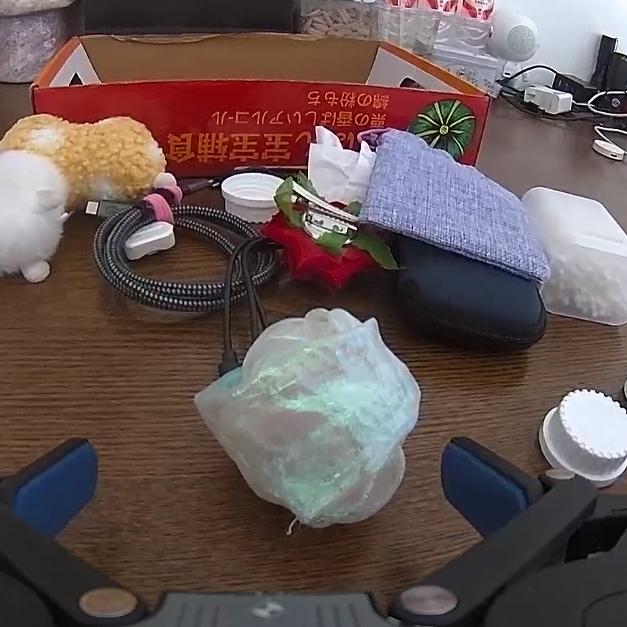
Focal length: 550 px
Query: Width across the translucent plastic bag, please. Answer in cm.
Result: Approximately 5.6 centimetres
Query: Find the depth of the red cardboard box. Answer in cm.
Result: Approximately 33.9 centimetres
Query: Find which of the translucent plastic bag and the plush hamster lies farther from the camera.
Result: The plush hamster
